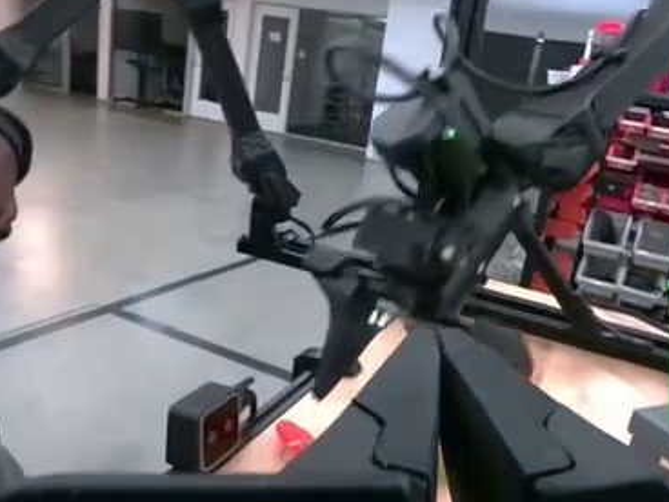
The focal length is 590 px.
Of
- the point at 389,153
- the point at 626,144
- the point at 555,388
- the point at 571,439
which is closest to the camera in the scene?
the point at 571,439

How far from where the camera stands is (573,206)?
2.438 metres

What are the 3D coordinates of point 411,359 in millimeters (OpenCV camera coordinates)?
(12, 16, 88)

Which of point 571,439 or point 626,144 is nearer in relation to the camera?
point 571,439

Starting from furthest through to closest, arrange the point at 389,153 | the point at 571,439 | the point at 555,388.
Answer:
the point at 555,388
the point at 389,153
the point at 571,439

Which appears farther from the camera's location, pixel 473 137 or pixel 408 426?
pixel 473 137

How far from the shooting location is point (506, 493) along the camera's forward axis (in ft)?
0.202

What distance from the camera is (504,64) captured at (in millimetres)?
4085

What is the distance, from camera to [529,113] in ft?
1.451

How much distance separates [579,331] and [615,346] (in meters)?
0.046

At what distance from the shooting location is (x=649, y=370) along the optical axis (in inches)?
25.80

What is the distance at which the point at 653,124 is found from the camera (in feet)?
6.638

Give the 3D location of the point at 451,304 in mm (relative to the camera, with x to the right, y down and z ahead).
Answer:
(81, 37, 398)

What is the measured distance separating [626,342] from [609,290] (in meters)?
1.625

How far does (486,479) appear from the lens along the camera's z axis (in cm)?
6.8

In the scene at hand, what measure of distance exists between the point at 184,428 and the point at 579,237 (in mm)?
2249

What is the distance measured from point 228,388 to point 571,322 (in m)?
0.461

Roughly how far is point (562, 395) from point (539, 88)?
1.006ft

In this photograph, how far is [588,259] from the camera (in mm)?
2219

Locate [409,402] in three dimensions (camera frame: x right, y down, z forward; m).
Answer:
(0.010, 0.019, 0.073)

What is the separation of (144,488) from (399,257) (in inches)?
13.40

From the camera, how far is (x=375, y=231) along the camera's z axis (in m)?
0.382

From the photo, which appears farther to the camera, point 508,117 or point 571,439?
point 508,117
